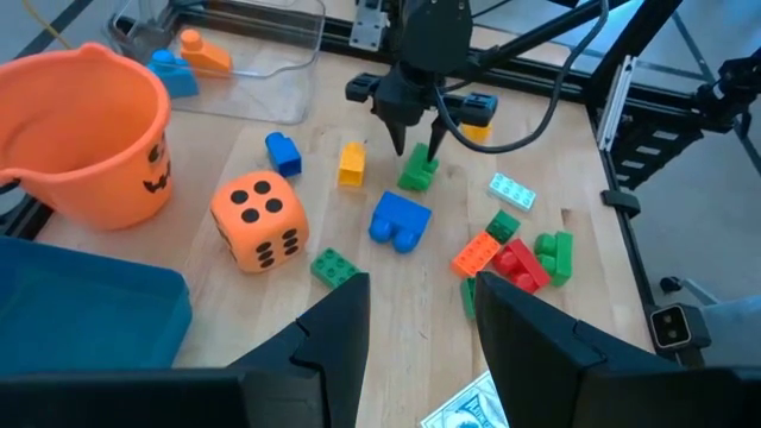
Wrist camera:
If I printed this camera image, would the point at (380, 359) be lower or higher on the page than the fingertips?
lower
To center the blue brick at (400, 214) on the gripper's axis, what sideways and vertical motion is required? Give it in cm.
right by 0.8, down by 9.9
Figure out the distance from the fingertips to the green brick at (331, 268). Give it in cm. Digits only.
32.5
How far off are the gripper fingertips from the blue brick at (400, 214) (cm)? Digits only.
35.6
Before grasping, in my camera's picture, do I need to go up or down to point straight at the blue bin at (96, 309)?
down
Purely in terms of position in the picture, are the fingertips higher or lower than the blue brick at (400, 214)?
lower
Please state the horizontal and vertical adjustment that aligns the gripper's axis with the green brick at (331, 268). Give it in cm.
left by 6.9, down by 14.2
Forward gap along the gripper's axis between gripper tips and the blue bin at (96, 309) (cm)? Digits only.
22.9
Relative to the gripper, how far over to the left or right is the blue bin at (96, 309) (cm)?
left by 29.8
